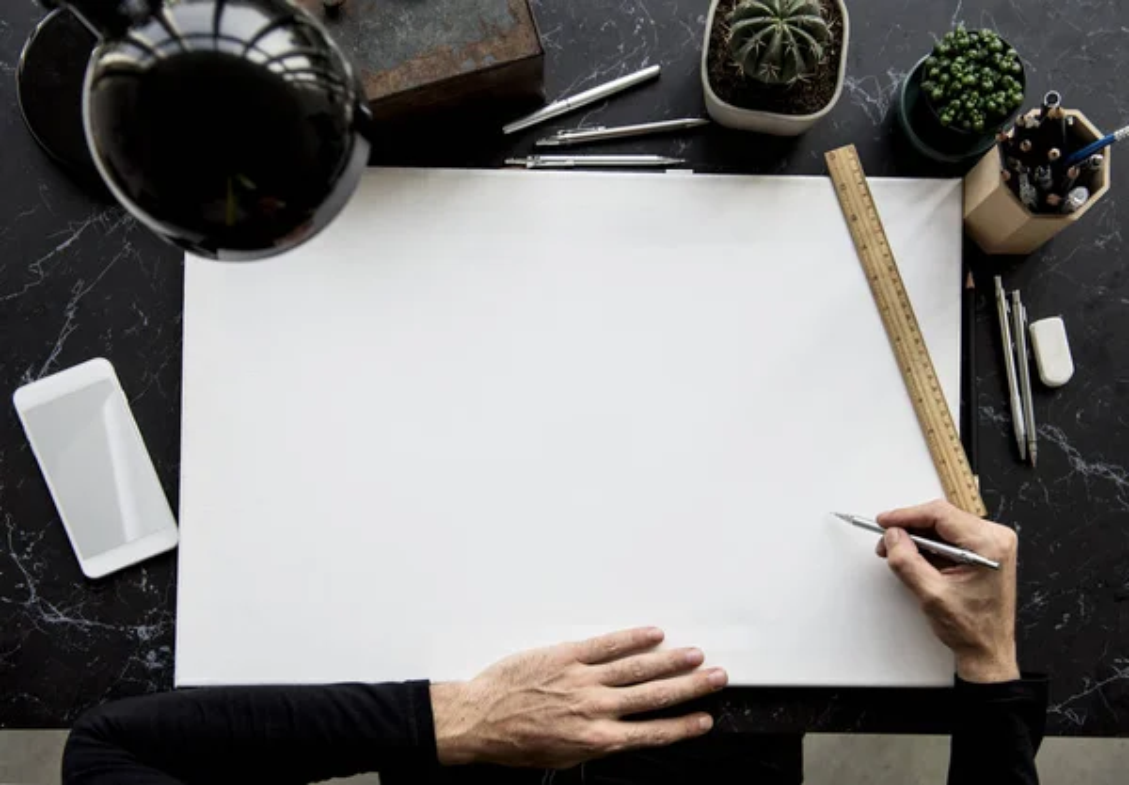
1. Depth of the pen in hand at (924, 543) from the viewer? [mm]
around 1083 mm
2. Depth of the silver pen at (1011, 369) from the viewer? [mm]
around 1138 mm
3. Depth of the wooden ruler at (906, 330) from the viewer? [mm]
around 1122 mm
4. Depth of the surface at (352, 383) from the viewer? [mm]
around 1118 mm
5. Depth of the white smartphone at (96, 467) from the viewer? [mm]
around 1128 mm
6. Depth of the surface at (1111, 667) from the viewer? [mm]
around 1140 mm
